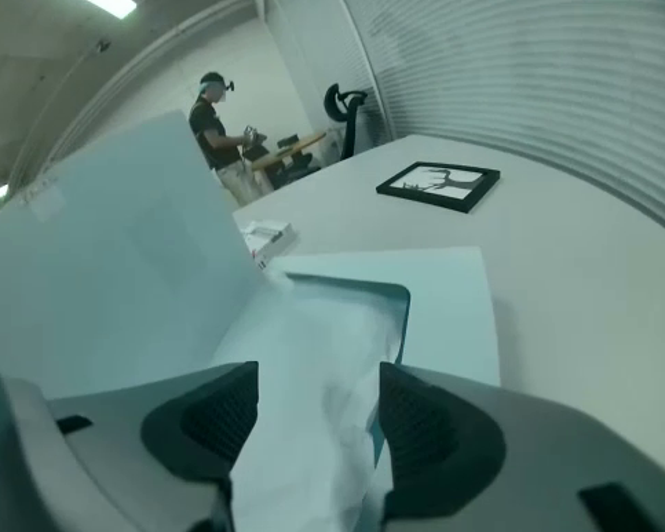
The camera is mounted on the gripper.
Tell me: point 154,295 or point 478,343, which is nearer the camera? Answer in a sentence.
Point 478,343 is the nearer one.

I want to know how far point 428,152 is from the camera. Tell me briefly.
Looks like 53.6 cm.

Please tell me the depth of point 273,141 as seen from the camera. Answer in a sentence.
It's roughly 262.5 cm from the lens.

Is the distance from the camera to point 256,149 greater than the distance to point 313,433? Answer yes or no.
Yes.

